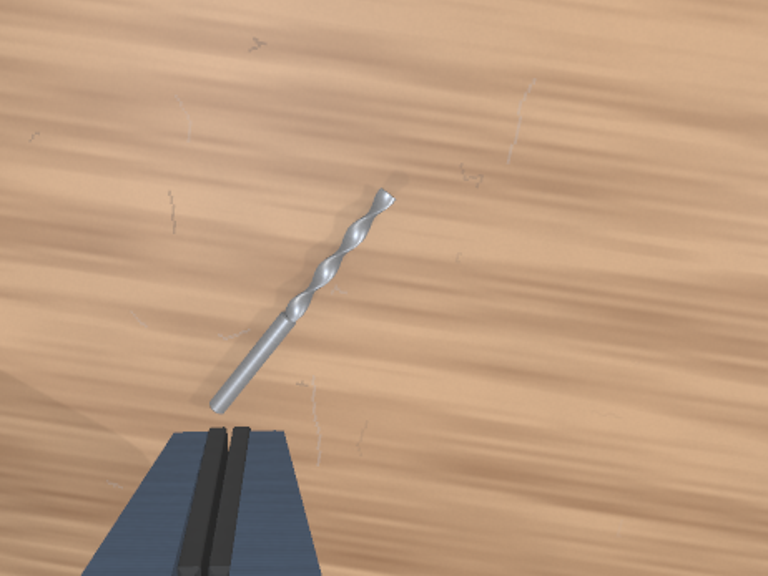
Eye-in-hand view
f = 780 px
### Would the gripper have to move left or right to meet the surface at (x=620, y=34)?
right

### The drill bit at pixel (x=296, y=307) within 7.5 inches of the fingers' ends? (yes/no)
yes

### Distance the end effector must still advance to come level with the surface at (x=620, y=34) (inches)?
3.5 inches

